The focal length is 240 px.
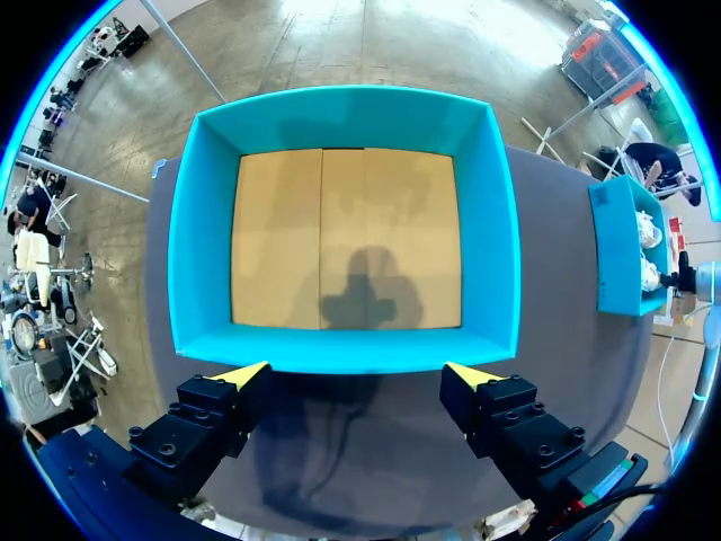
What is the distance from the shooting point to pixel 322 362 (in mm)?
211

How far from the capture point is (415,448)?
34.2 cm

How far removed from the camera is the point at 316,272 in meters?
0.337

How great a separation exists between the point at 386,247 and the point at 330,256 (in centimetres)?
8.1

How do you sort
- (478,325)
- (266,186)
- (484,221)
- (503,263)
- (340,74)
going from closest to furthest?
(503,263), (484,221), (478,325), (266,186), (340,74)

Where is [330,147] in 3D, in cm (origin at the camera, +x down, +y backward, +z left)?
(-20.3, -33.5, 4.3)

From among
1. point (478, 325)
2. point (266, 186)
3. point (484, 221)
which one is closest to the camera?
point (484, 221)

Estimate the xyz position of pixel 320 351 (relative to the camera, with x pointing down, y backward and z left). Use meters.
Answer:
(0.079, -0.242, 0.040)

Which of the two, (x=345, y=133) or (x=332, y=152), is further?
(x=332, y=152)

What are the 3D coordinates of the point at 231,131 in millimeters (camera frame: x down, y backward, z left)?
(-206, -258, 180)

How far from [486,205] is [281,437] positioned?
487mm

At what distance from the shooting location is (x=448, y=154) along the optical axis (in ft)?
1.102

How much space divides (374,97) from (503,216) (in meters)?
0.198

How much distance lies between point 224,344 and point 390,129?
0.349 meters

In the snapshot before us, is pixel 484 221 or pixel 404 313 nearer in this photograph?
pixel 484 221

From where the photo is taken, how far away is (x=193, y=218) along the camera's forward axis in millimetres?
237

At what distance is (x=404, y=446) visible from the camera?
342mm

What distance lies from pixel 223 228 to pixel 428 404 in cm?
42.9

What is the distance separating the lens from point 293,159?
336mm

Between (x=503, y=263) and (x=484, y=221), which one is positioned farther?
(x=484, y=221)

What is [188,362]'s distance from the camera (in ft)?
1.115

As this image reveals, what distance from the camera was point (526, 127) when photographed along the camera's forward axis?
3.705 ft

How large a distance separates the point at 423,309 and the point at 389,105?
28.1 centimetres
